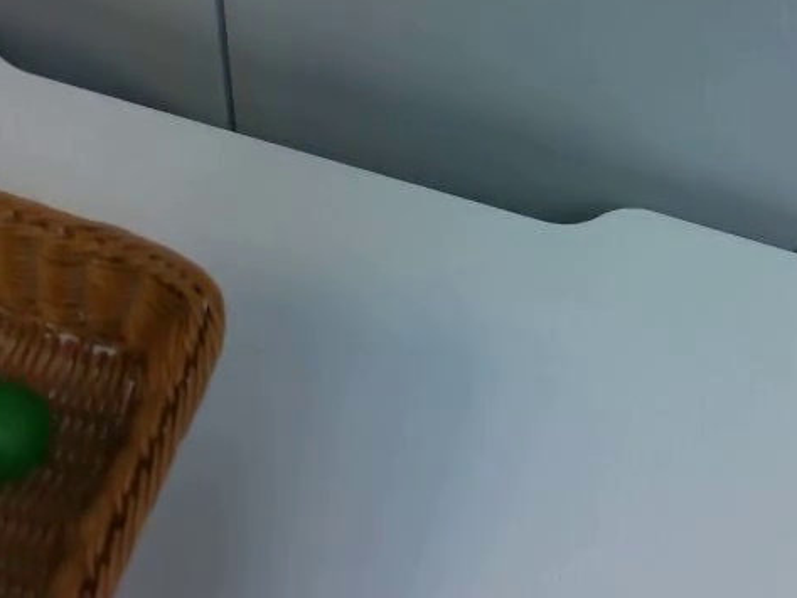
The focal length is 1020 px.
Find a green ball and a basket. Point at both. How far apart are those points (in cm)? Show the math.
Green ball: at (22, 413), depth ≈ 48.6 cm
Basket: at (108, 320), depth ≈ 50.6 cm
Difference in the image plane ≈ 5.2 cm
Depth difference = 50.6 - 48.6 = 2.0 cm
Total distance = √(difference in the image plane² + depth difference²) = √(5.2² + 2.0²) = 5.6 cm
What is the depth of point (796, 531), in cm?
59.1
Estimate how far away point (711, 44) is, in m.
0.550
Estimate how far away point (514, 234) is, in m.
0.639
